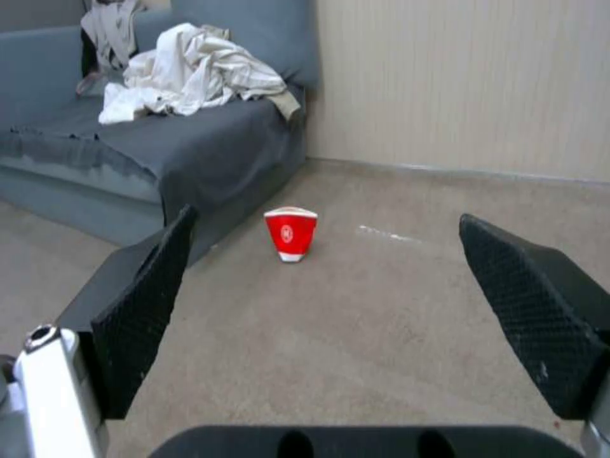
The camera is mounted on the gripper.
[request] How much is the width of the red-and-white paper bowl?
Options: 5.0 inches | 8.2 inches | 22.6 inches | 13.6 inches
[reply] 5.0 inches
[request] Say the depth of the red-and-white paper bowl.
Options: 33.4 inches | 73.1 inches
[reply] 33.4 inches
